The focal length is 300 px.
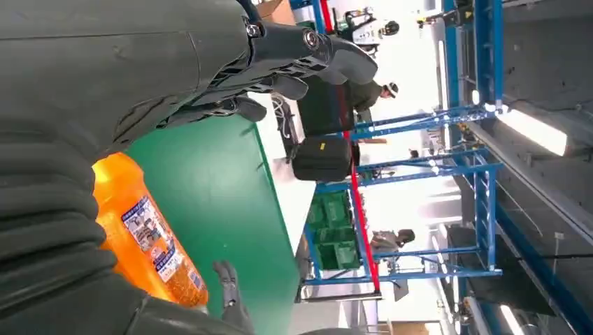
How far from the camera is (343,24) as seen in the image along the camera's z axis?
3.783m

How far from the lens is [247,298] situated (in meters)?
0.675

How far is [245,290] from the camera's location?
0.672m
